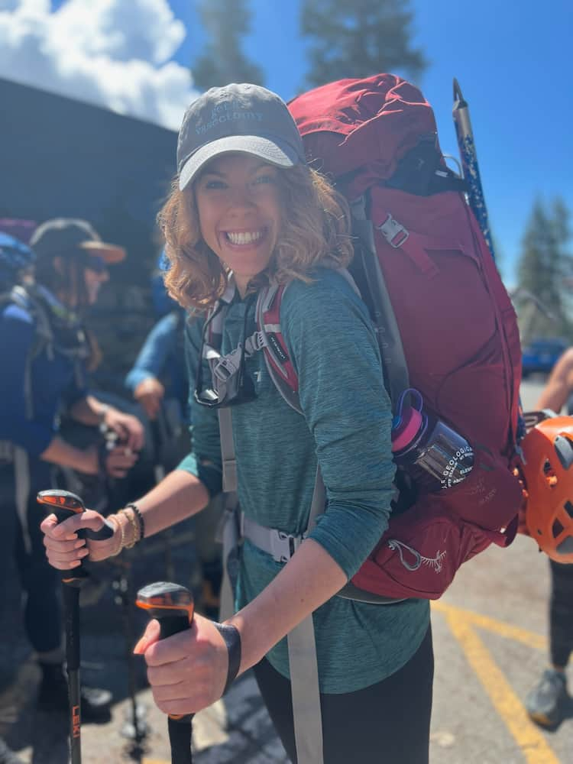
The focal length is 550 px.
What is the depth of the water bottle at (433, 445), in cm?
119.4
